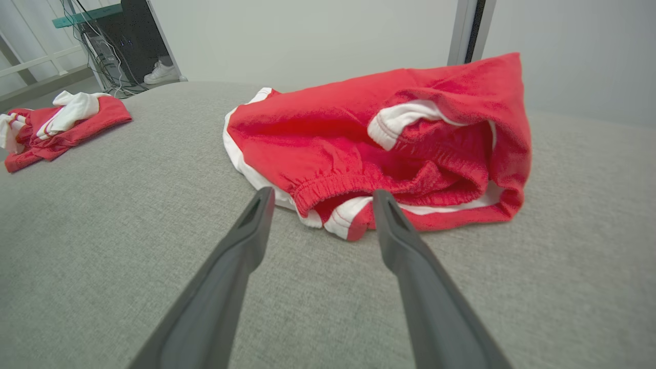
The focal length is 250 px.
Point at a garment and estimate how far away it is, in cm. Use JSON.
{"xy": [359, 138], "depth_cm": 20.2}
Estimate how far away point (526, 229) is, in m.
0.157
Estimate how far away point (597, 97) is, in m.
0.452
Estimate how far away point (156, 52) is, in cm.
162.0
